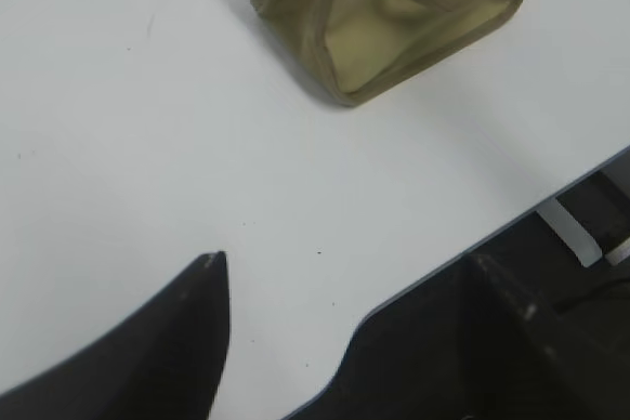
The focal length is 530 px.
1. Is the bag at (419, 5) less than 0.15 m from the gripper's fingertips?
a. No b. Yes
a
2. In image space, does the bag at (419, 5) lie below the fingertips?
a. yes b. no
b
